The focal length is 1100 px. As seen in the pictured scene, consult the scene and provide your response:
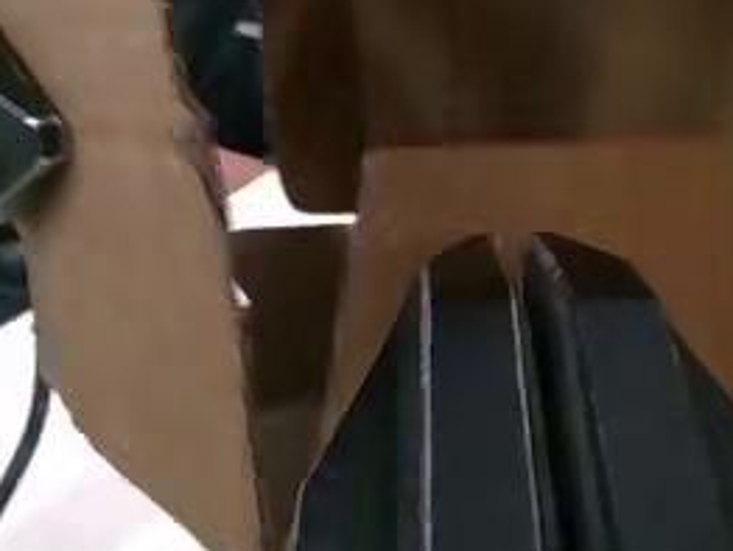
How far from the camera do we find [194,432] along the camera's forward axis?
0.105 meters

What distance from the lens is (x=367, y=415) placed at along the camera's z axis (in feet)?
0.237

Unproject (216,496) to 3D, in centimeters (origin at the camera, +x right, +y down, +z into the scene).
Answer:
(-1.4, 2.0, 10.3)

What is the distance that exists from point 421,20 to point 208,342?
0.056 meters

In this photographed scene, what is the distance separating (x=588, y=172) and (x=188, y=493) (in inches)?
2.04

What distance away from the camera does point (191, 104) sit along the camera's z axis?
9.1cm

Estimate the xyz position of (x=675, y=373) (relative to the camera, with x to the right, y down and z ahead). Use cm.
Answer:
(2.0, 0.6, 7.1)

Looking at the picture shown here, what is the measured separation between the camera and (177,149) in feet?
0.307

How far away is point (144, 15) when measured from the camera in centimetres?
9.3

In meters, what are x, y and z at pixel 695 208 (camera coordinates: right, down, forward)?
(0.035, -0.007, 0.114)

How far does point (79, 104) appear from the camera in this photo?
4.62 inches

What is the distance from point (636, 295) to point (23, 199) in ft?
0.321

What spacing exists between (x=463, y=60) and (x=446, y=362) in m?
0.066

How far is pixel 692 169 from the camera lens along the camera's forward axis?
11.6 cm

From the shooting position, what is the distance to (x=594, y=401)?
0.225 ft

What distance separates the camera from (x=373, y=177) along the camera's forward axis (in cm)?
11.3
